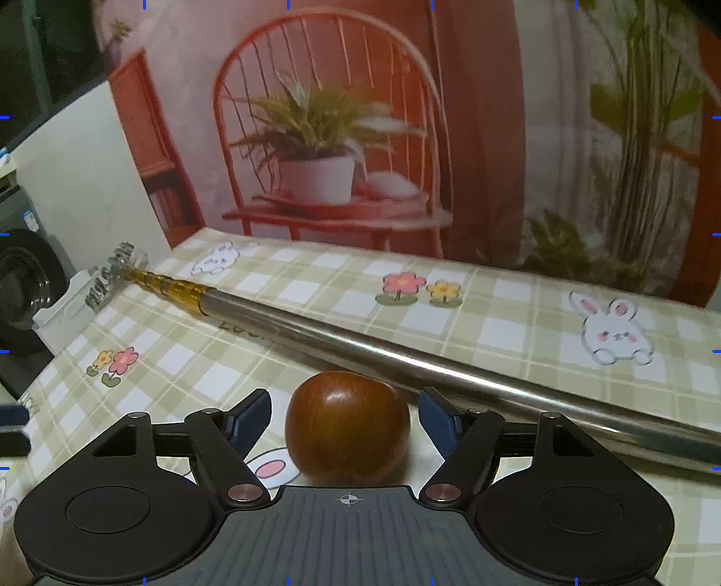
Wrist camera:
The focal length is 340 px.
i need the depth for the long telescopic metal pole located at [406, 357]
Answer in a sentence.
The long telescopic metal pole located at [406, 357] lies at roughly 20.9 centimetres from the camera.

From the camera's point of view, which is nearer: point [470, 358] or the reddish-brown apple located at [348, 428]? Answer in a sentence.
Comparing point [470, 358] with the reddish-brown apple located at [348, 428], the nearer to the camera is the reddish-brown apple located at [348, 428].

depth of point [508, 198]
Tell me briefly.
Point [508, 198] is at a depth of 41.9 centimetres.

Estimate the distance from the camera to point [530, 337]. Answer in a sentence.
From where the picture was taken, point [530, 337] is about 23.2 centimetres away.

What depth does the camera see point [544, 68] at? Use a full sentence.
The distance between the camera and point [544, 68] comes out to 27.2 centimetres.

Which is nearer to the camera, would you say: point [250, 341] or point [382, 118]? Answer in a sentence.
Between point [250, 341] and point [382, 118], the one closer to the camera is point [250, 341].

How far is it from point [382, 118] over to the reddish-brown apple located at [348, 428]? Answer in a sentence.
The actual distance between point [382, 118] and the reddish-brown apple located at [348, 428] is close to 42.7 centimetres.

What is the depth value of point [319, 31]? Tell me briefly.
Point [319, 31] appears at a camera distance of 34.7 centimetres.

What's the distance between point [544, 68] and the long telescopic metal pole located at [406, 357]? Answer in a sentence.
Point [544, 68] and the long telescopic metal pole located at [406, 357] are 39.0 centimetres apart.

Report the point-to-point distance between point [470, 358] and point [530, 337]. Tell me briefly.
The distance separating point [470, 358] and point [530, 337] is roughly 5.5 centimetres.

